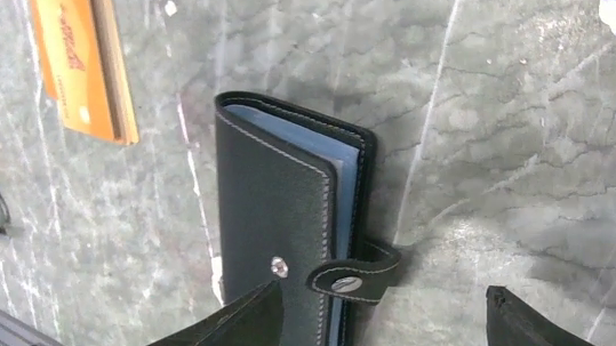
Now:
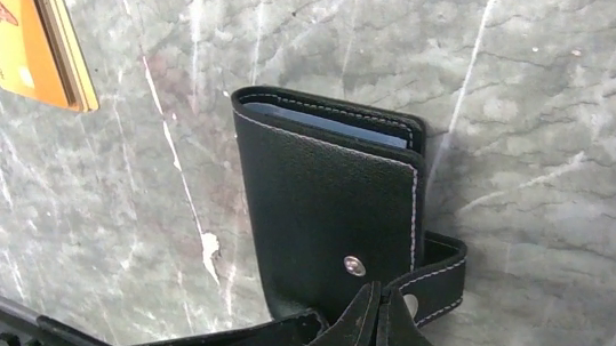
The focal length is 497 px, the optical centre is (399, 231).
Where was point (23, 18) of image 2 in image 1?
[89, 64]
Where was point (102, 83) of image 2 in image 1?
[143, 119]
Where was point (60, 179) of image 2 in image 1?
[101, 211]
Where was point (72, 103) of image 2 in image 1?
[118, 137]
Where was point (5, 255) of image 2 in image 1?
[48, 289]
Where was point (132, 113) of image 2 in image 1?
[164, 144]
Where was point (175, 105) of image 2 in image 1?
[199, 135]
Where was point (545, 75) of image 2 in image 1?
[499, 84]
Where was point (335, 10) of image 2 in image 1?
[328, 41]
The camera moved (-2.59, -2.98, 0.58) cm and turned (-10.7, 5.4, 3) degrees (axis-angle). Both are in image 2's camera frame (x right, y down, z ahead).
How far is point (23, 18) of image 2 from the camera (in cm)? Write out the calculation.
Same point in image 1: (89, 64)
Lens distortion: small
Without the rotation = (89, 64) rotated by (10.7, -5.4, -3) degrees = (-25, -43)
Shift in y = -43 - 18 = -61 px
Pixels from centre = -43 - 231 = -274 px
Depth = (focal length * move down - pixels from centre * move ahead) / shift = (497 * (-2.98) - (-274) * 0.58) / (-61) = (-1481.06 - (-158.92)) / (-61) = -1322.14 / (-61) = 21.7 cm
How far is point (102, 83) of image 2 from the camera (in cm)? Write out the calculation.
Same point in image 1: (143, 119)
Lens distortion: small
Without the rotation = (143, 119) rotated by (10.7, -5.4, -3) degrees = (53, 23)
Shift in y = 23 - 83 = -60 px
Pixels from centre = 23 - 231 = -208 px
Depth = (focal length * move down - pixels from centre * move ahead) / shift = (497 * (-2.98) - (-208) * 0.58) / (-60) = (-1481.06 - (-120.64)) / (-60) = -1360.42 / (-60) = 22.7 cm
